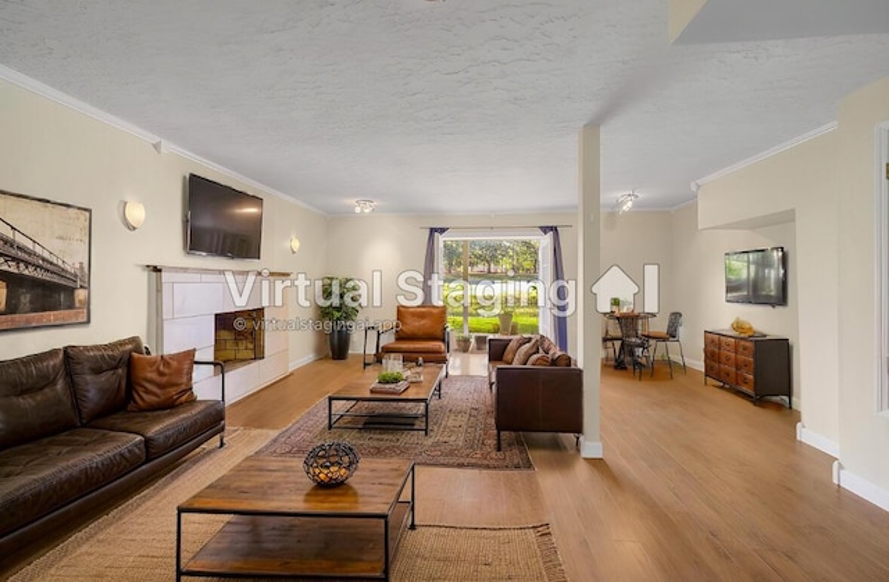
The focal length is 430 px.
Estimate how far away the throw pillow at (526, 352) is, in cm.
403.7
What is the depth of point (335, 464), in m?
1.950
